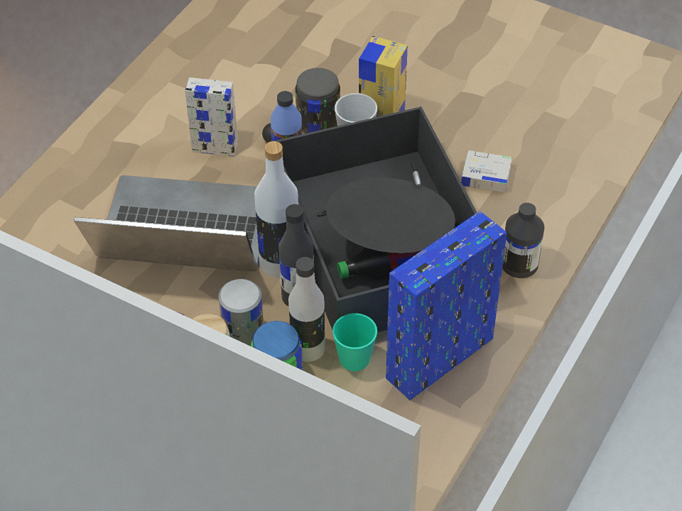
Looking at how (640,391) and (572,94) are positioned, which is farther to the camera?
(640,391)

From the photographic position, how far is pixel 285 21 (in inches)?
120.27

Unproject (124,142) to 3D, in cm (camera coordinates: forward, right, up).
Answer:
(282.2, -43.1, 22.6)

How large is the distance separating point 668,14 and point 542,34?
1161mm

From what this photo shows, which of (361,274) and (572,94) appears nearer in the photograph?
(361,274)

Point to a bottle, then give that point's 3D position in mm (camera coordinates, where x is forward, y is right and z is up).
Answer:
(523, 242), at (2516, 323, 23)

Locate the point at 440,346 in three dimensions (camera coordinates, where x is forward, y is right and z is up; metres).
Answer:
(2.371, 0.166, -0.153)

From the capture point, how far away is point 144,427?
2.34 m

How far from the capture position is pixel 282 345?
237.3 cm

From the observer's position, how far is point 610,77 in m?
2.94

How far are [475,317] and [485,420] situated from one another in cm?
17.5

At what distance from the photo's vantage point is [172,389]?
2190 mm

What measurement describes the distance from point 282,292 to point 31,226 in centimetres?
51.3

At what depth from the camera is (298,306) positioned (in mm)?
2365

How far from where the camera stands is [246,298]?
242.4 centimetres

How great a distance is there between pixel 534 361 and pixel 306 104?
894 mm

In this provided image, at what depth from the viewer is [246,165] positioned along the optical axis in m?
2.78
